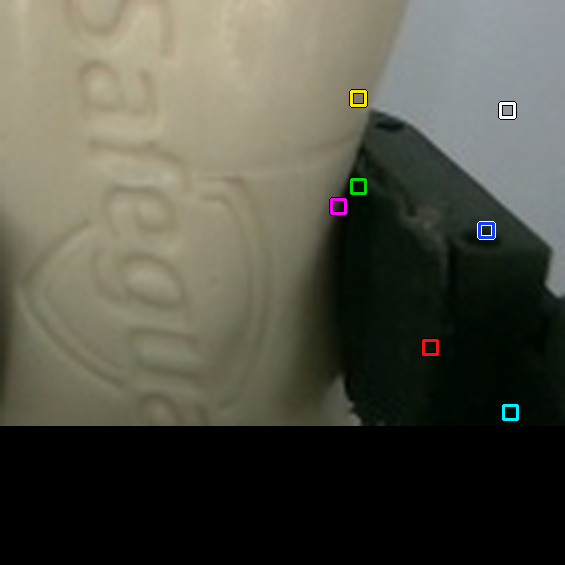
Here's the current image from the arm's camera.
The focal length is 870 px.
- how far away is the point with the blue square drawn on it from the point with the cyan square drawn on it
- 1.5 cm
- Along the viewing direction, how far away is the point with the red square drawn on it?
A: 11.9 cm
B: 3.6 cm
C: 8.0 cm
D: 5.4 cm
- C
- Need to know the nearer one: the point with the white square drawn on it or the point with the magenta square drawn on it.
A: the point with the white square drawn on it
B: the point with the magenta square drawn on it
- B
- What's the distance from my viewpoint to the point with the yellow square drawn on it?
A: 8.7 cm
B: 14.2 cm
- A
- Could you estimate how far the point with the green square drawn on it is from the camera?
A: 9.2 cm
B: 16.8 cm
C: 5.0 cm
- A
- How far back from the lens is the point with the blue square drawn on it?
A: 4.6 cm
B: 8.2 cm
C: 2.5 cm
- B
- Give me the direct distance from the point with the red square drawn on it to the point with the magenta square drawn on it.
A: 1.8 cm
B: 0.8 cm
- A
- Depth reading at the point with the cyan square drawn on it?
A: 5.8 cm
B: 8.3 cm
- B
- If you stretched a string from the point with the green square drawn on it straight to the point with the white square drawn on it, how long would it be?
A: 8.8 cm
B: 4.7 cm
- A
